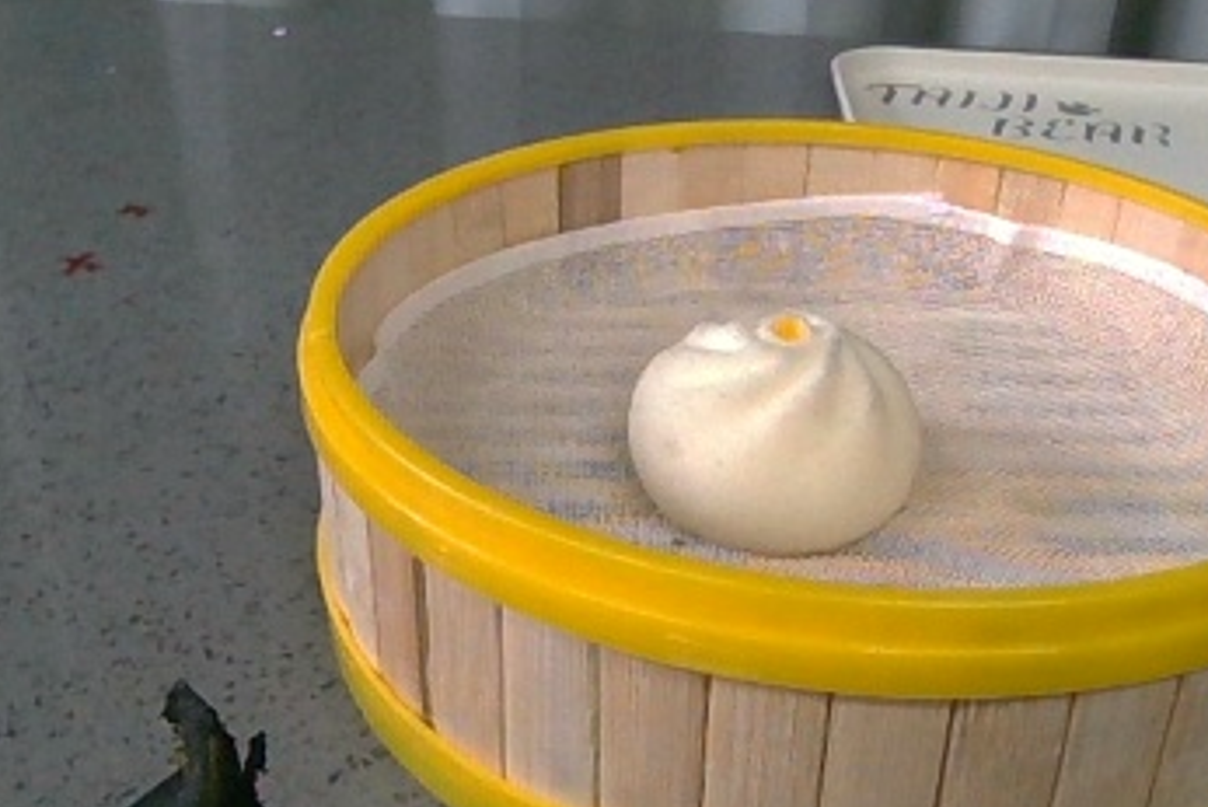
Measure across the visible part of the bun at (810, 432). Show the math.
Real span ≈ 5.7 cm
Endpoints: (629, 455), (917, 419)
Span in pixels = √((917 - 629)² + (455 - 419)²) = 290 px
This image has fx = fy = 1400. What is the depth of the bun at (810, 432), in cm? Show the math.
Distance from the camera = focal length × real span / span in pixels = 1400 × 5.7 / 290 = 27.5 cm
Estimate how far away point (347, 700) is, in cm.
26.7
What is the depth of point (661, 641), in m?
0.20
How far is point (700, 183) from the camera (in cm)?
36.8
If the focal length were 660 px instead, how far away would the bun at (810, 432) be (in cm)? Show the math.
Distance from the camera = focal length × real span / span in pixels = 660 × 5.7 / 290 = 13.0 cm
